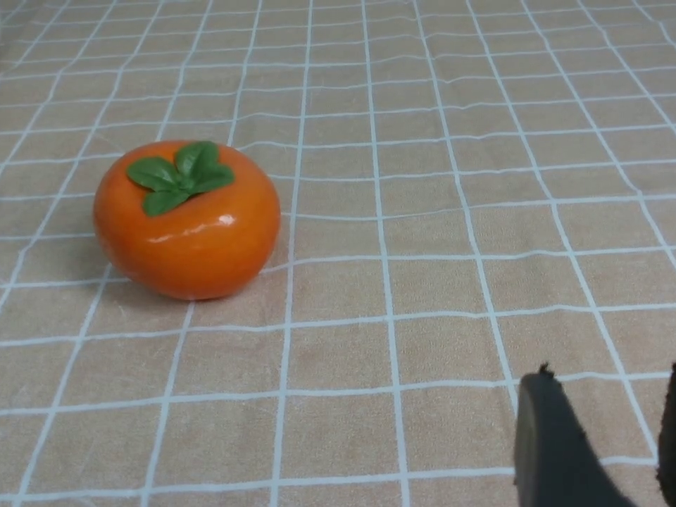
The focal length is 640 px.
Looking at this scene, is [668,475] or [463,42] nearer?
[668,475]

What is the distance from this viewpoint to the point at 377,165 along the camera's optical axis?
0.392 metres

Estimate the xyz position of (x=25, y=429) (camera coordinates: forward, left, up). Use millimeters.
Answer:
(266, 127, -72)

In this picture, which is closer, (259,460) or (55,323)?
(259,460)

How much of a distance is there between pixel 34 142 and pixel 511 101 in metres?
0.326

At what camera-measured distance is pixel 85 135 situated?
0.447 metres

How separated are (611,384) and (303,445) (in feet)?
0.417

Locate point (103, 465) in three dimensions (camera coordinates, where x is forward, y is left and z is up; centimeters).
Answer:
(25.0, 9.0, -8.2)

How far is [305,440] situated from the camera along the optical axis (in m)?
0.249

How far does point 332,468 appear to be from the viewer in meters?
0.240

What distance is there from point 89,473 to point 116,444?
14mm

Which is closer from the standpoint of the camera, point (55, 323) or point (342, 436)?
point (342, 436)

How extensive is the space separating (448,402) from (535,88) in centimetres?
27.8

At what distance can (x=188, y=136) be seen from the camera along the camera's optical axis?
0.435m

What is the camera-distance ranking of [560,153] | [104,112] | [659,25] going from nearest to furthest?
[560,153] < [104,112] < [659,25]

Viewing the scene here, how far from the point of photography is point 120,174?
0.299m

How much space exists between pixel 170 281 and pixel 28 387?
0.075 metres

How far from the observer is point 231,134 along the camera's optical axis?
432mm

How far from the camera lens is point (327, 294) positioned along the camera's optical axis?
0.309 meters

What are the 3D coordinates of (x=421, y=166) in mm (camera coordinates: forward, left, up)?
(387, -51, 53)

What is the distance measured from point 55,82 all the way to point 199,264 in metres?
0.314

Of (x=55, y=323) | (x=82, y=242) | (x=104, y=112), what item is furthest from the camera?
(x=104, y=112)

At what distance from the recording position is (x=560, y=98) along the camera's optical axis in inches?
17.12
